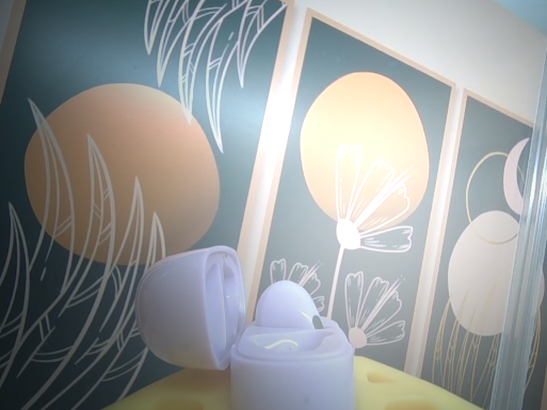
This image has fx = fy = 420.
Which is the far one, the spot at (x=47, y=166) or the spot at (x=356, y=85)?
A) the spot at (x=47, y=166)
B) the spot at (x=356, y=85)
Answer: B
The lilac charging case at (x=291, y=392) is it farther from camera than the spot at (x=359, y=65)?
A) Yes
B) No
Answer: B
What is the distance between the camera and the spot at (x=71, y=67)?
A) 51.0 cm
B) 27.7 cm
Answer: A
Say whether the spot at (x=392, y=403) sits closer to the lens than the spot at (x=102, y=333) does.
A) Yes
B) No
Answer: A
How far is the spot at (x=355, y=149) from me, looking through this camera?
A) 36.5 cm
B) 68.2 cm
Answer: B
